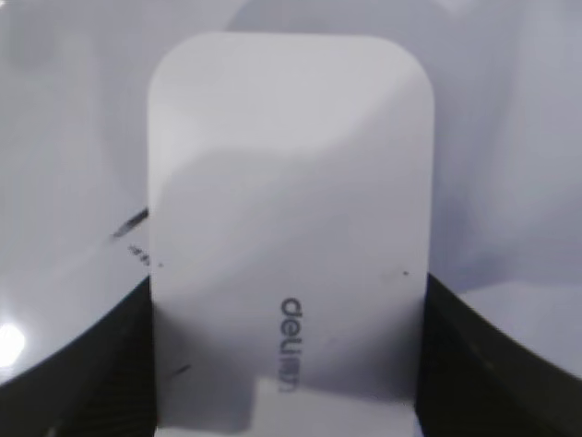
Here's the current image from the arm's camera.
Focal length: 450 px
Input: need distance point (475, 321) to the eraser at pixel (290, 164)
Give it in millimeters. Digits only.
Output: 49
Input: For this image, determine the depth of point (568, 211). Give it in millimeters. Digits only.
Output: 137
Input: How far is point (89, 27) away from point (443, 179)? Give it in millimeters. Digits only.
Output: 109
Input: Of point (443, 179) and point (475, 321), which sits deeper in the scene?
Output: point (443, 179)
Input: Which is the far one, point (89, 27) or point (344, 48)?
Output: point (89, 27)
Input: What depth does the camera see the eraser at pixel (290, 164) at? Give it in millimeters. Digits only.
Output: 98
